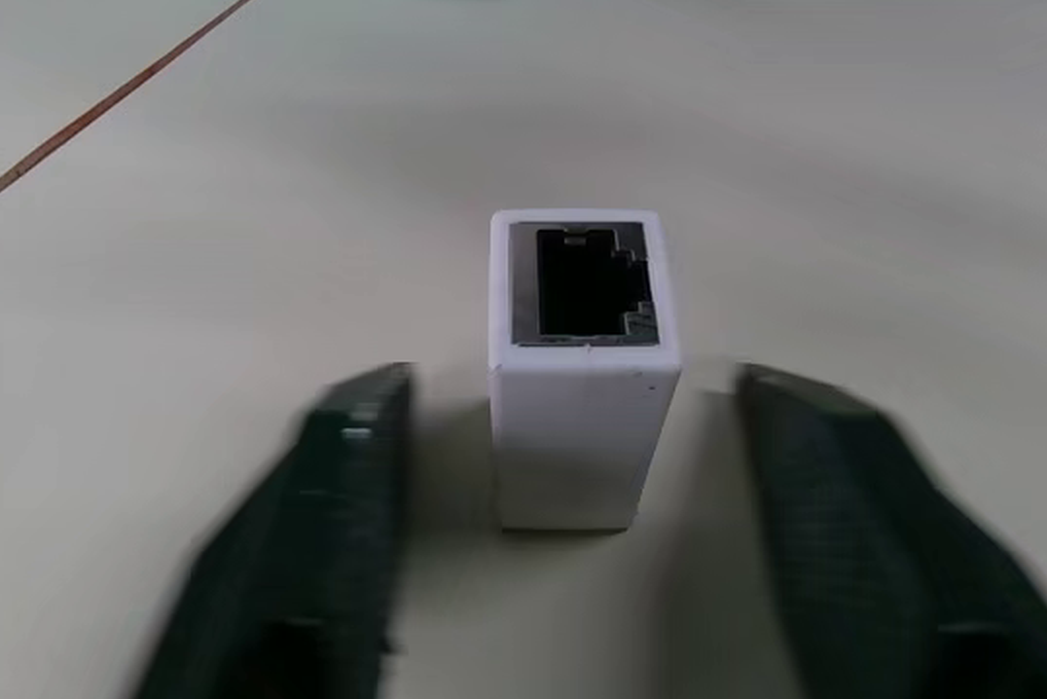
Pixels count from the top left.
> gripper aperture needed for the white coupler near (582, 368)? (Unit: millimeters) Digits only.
18
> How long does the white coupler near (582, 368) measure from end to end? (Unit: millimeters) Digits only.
38
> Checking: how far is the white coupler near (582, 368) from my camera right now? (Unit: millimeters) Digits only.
73
